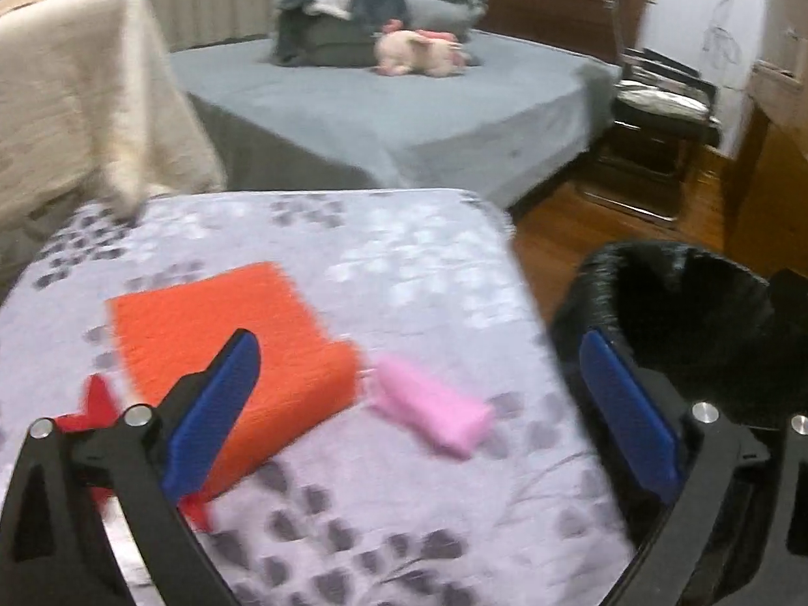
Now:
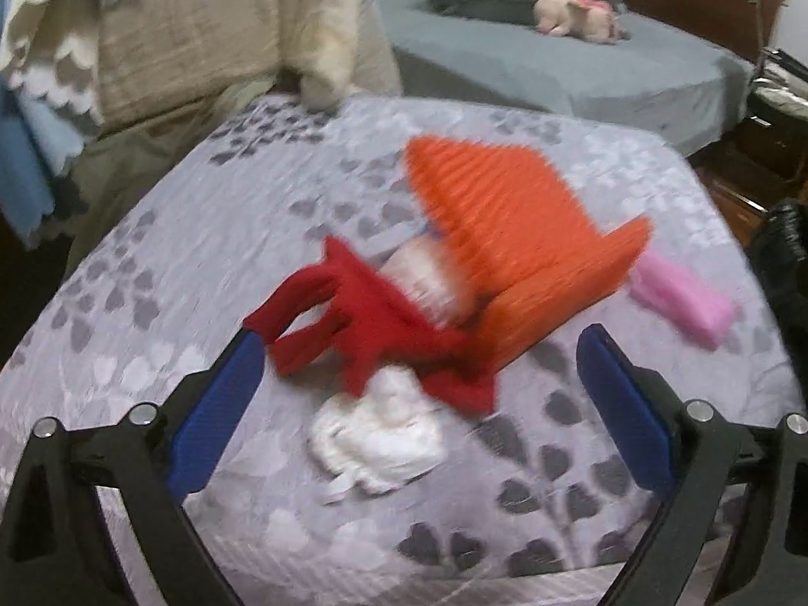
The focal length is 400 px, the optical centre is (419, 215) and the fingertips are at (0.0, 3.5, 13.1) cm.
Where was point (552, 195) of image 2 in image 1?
[268, 320]
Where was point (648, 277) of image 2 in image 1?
[387, 385]
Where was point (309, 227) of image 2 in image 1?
[96, 354]
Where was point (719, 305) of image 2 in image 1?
[469, 411]
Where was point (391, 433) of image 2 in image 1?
[124, 545]
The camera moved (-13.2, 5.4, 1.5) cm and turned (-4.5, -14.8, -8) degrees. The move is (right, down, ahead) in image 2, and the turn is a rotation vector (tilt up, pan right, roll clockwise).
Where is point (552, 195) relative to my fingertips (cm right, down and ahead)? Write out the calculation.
Match in image 1: (268, 320)
Lens distortion: too large to triangulate
Estimated depth ≈ 25.8 cm
Right of the camera ≈ 8.9 cm
Down from the camera ≈ -1.3 cm
Offset = (right, down, depth) - fingertips = (8.9, -1.3, 25.8) - (0.0, 3.5, 13.1) = (8.9, -4.8, 12.7) cm
Would the fingertips close on that exact spot? no
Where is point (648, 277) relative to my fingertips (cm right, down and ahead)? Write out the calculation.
Match in image 1: (387, 385)
Lens distortion: too large to triangulate
Estimated depth ≈ 24.5 cm
Right of the camera ≈ 16.0 cm
Down from the camera ≈ 4.3 cm
Offset = (right, down, depth) - fingertips = (16.0, 4.3, 24.5) - (0.0, 3.5, 13.1) = (16.0, 0.8, 11.4) cm
Would the fingertips close on that exact spot? no
